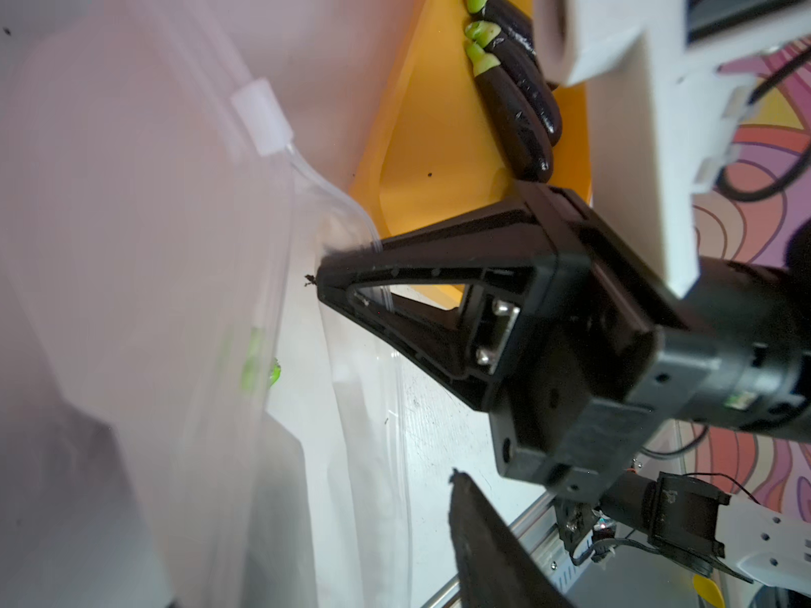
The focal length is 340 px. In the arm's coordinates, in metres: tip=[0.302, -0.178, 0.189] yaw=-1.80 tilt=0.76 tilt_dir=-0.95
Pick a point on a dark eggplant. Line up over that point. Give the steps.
Dark eggplant: pixel (523, 138)
Spot straight below the gripper: (240, 394)
Error right in the picture ≈ 0.280 m
Error up in the picture ≈ 0.229 m
Picture right, in the arm's axes = (cos(yaw), sin(yaw)) = (cos(-1.80), sin(-1.80)) = (-0.227, -0.974)
Picture up, in the arm's axes = (-sin(yaw), cos(yaw)) = (0.974, -0.227)
Move = error right × picture right + error up × picture up = 0.280 × (-0.227, -0.974) + 0.229 × (0.974, -0.227) = (0.159, -0.325) m
Goal = tip + move = (0.302, -0.178) + (0.159, -0.325) = (0.461, -0.503) m
Length of the move = √(0.159² + (-0.325)²) = 0.362 m
Already lined up (within 0.02 m)? 0.362 ≥ 0.02, so no
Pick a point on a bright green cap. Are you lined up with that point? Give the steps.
Bright green cap: pixel (483, 60)
Spot straight below the gripper: (240, 394)
Error right in the picture ≈ 0.233 m
Error up in the picture ≈ 0.301 m
Picture right, in the arm's axes = (cos(yaw), sin(yaw)) = (cos(-1.80), sin(-1.80)) = (-0.227, -0.974)
Picture up, in the arm's axes = (-sin(yaw), cos(yaw)) = (0.974, -0.227)
Move = error right × picture right + error up × picture up = 0.233 × (-0.227, -0.974) + 0.301 × (0.974, -0.227) = (0.240, -0.295) m
Goal = tip + move = (0.302, -0.178) + (0.240, -0.295) = (0.542, -0.473) m
Length of the move = √(0.240² + (-0.295)²) = 0.380 m
Lined up (within 0.02 m)? 0.380 ≥ 0.02, so no
